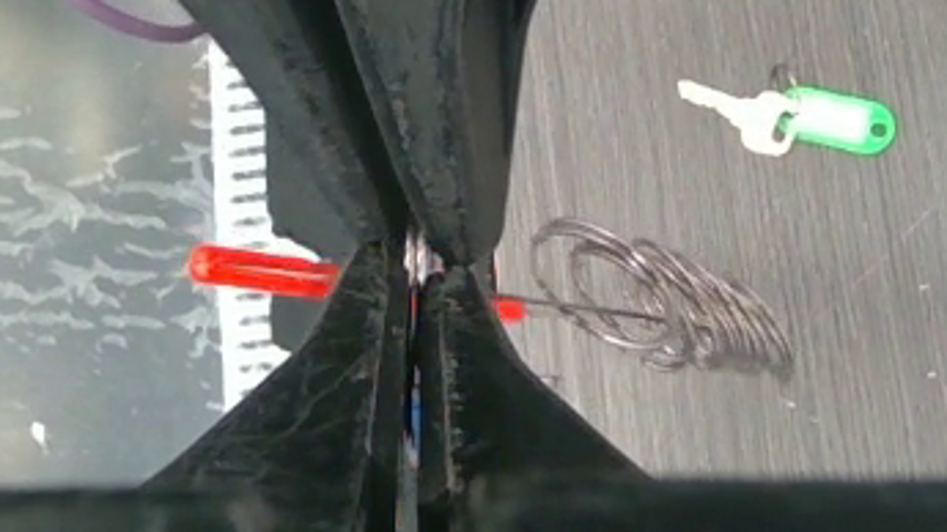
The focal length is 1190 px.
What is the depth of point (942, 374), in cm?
46.8
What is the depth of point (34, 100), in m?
0.583
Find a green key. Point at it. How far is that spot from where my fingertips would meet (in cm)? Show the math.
Where the fingertips would meet: at (417, 279), depth ≈ 14.9 cm
Green key: at (838, 122), depth ≈ 48.9 cm
Ahead = object depth - fingertip depth = 48.9 - 14.9 = 34.0 cm
Right of the fingertips ≈ 16.7 cm
Down from the fingertips ≈ -2.4 cm
Total distance = sqrt(ahead^2 + right^2 + down^2) = sqrt(34.0^2 + 16.7^2 + (-2.4)^2) = 38.0 cm
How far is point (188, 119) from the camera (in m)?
0.562
